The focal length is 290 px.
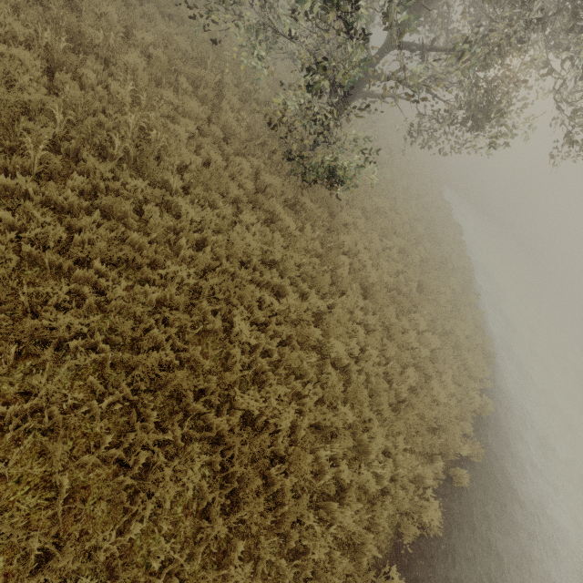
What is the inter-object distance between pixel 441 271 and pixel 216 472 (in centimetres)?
1502

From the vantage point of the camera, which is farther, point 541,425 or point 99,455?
point 541,425

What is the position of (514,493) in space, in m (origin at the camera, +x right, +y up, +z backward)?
(7.64, -6.92, -10.00)

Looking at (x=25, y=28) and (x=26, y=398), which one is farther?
(x=25, y=28)

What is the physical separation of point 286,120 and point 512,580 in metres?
13.7

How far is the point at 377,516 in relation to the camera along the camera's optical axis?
585 cm

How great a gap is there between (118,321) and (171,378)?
46.0 inches

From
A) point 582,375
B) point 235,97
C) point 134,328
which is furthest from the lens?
point 582,375

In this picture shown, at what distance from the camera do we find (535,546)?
9.27 m

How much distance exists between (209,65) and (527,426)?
799 inches

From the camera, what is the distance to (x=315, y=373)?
6.71 metres

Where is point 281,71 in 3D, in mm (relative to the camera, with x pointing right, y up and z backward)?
(-503, 10566, -14000)

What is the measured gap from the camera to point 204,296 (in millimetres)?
5699

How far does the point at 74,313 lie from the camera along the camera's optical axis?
4.09m

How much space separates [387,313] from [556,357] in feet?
95.3

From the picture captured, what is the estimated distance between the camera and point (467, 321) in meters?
14.4

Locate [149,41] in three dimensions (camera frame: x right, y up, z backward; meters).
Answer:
(-3.90, 6.89, -8.03)

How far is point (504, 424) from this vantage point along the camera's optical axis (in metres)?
12.2

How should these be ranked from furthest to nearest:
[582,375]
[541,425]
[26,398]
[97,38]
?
[582,375] → [541,425] → [97,38] → [26,398]

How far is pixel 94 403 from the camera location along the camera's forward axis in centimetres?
370

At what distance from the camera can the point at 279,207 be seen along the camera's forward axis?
819 cm

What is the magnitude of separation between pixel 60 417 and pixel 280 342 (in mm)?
3951

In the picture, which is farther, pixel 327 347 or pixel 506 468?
pixel 506 468
